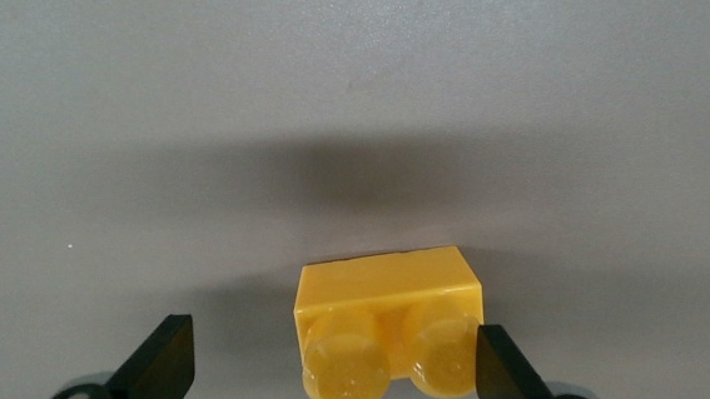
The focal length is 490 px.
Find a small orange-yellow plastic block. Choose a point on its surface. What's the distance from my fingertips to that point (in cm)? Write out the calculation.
Where the fingertips would meet: pixel (337, 328), depth: about 16.4 cm
Small orange-yellow plastic block: pixel (380, 318), depth: about 15.5 cm
Forward = object depth - fingertip depth = 15.5 - 16.4 = -0.9 cm
Right of the fingertips: about 1.4 cm
Down from the fingertips: about -0.7 cm
Straight-line distance = sqrt(forward^2 + right^2 + down^2) = sqrt((-0.9)^2 + 1.4^2 + (-0.7)^2) = 1.8 cm
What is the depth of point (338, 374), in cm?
13.7
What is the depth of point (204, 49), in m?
0.185
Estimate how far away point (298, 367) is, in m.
0.205
